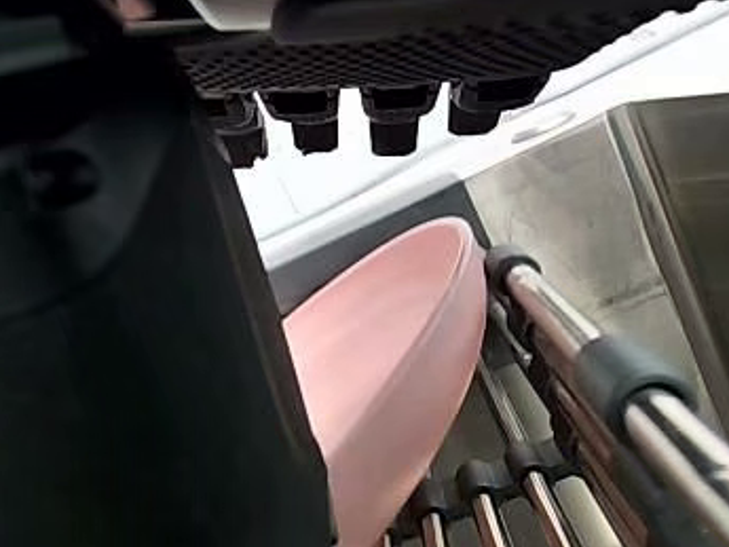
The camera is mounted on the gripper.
farther-by point x=554, y=472 vs point x=465, y=5 (centimeters): 5.5
point x=554, y=472 to point x=626, y=486 straight line (centimeters): 2.7
Distance (point x=465, y=5, point x=275, y=381) (centimeters): 4.3
deeper object, point x=231, y=364 vs point x=626, y=486: point x=626, y=486
point x=284, y=446 z distance from camera (centimeters): 7.1
estimated depth of point x=275, y=381 (centimeters): 7.0
